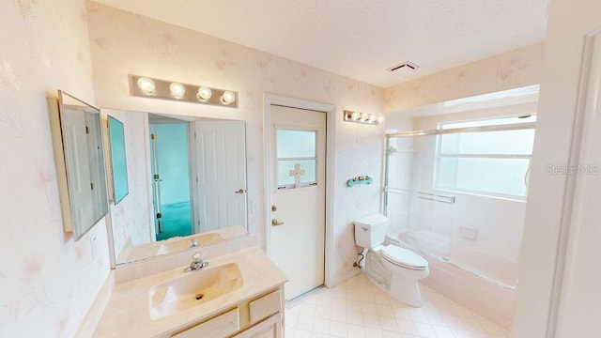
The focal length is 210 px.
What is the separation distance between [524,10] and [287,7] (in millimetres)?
1318

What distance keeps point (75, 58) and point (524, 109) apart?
3442 mm

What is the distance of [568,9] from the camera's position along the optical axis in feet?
1.41

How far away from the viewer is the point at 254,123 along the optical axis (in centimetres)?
165

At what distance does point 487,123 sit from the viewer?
7.93 feet

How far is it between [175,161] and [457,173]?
3.12 metres

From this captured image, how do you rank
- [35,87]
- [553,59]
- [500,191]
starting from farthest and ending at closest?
1. [500,191]
2. [35,87]
3. [553,59]

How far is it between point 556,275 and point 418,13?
1359 millimetres

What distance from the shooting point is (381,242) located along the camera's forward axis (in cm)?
248

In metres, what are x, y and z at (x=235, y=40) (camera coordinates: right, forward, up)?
(-0.46, 1.50, 0.90)

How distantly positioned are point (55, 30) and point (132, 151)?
0.64 metres

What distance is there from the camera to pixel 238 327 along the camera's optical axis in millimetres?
1092

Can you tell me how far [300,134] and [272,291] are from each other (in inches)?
54.1

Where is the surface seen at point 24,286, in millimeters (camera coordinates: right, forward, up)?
(-734, 568, -314)

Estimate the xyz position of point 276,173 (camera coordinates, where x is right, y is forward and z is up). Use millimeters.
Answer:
(-221, 1969, -39)

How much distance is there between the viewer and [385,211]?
275 centimetres

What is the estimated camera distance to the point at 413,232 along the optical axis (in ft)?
9.22

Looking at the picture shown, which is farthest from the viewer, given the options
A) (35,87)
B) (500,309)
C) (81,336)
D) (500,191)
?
(500,191)

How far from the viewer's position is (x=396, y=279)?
219 cm

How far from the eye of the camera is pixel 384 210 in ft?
9.02

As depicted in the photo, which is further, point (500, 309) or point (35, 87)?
point (500, 309)

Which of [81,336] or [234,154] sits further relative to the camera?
[234,154]

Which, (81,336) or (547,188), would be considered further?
(81,336)
